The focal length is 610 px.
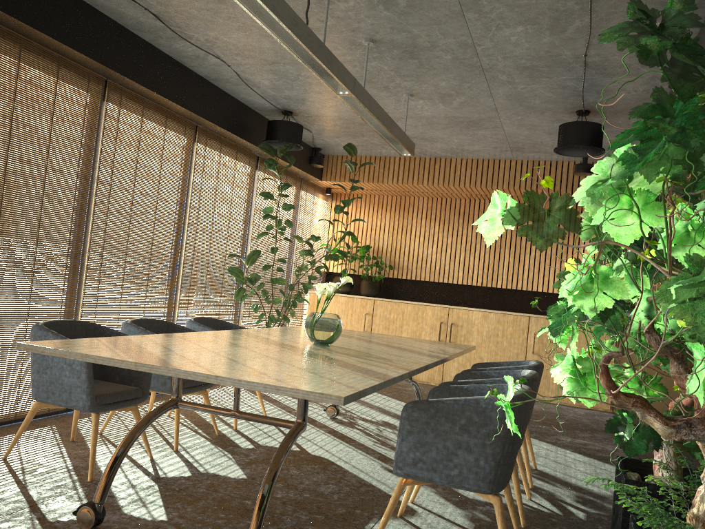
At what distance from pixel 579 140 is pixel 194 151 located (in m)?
4.22

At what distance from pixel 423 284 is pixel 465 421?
24.6 feet

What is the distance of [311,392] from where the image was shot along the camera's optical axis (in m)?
2.60

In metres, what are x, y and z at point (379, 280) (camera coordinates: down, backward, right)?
(0.29, -10.84, 0.48)

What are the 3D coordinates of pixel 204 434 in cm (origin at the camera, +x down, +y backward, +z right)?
(147, -527, -128)

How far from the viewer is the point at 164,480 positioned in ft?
13.2

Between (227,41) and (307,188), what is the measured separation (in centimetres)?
454

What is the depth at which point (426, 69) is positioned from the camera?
5.74 metres

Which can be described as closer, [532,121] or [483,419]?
[483,419]

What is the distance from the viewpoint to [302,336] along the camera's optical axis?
5.25m

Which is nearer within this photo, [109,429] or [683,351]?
[683,351]

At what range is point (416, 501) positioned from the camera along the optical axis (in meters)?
4.12

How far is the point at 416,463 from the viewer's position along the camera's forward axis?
3185 mm

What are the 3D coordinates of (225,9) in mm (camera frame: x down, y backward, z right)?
(-2038, -4891, -1017)

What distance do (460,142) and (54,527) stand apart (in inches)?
261

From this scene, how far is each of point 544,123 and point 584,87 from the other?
126 cm

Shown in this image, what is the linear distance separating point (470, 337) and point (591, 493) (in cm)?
479

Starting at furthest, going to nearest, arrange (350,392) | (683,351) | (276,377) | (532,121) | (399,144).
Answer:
(532,121)
(399,144)
(276,377)
(350,392)
(683,351)

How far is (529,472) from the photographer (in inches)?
186

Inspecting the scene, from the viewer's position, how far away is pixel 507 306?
1009 centimetres

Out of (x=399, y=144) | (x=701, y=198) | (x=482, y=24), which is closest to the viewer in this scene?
(x=701, y=198)

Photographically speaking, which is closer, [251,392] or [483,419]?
[483,419]

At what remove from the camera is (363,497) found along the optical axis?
4.08 meters
